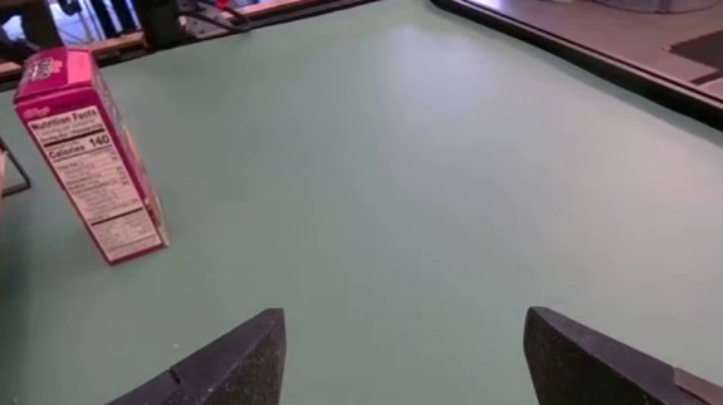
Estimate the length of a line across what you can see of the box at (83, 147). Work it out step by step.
Actual size ≈ 14.3 cm
Edges: (39, 52), (134, 256)
Size in pixels = √((134 − 39)² + (256 − 52)²) = 225 px
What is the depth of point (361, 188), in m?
0.39
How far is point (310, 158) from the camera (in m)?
0.43
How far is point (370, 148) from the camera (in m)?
0.43
